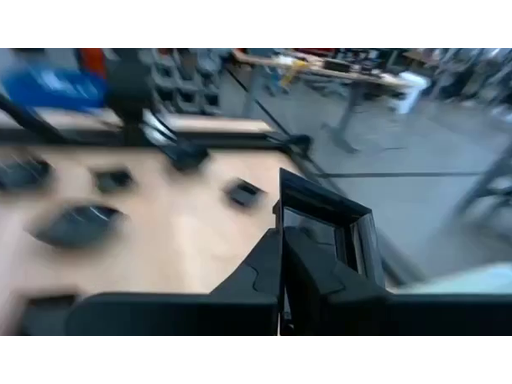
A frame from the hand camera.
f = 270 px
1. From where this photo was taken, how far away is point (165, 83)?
2.02 metres
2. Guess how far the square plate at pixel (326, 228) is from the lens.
0.14 metres
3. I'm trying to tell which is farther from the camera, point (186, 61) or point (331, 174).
point (331, 174)
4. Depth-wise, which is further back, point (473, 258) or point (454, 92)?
point (454, 92)
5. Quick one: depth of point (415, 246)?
1.90 metres
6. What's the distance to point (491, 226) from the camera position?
2.33 metres
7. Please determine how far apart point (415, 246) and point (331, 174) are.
0.88 metres
